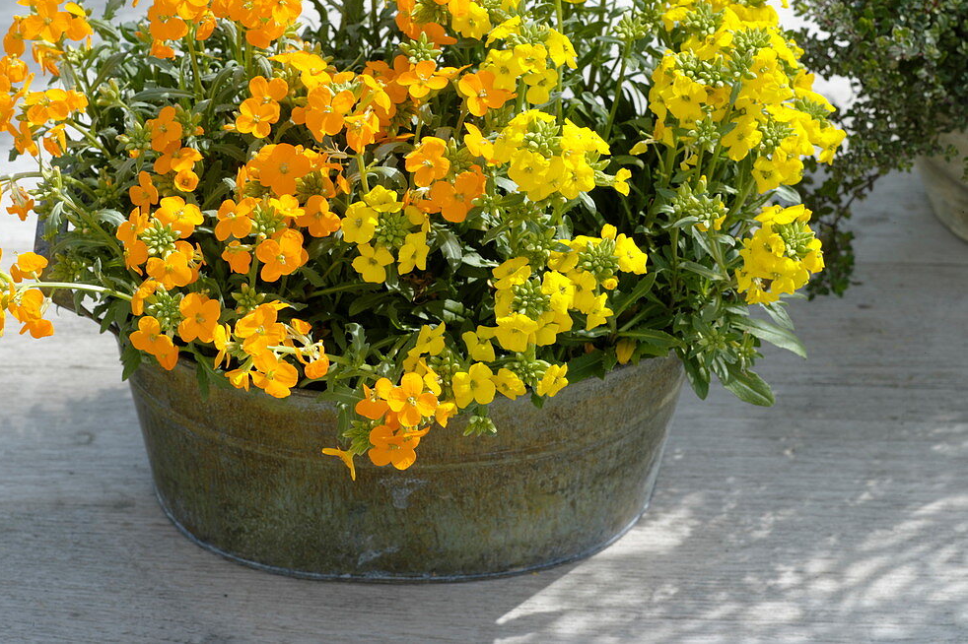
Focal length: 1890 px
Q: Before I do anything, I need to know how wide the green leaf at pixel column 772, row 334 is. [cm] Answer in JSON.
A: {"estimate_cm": 1.1}
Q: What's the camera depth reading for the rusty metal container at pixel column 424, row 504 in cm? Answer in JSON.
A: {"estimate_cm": 112.7}
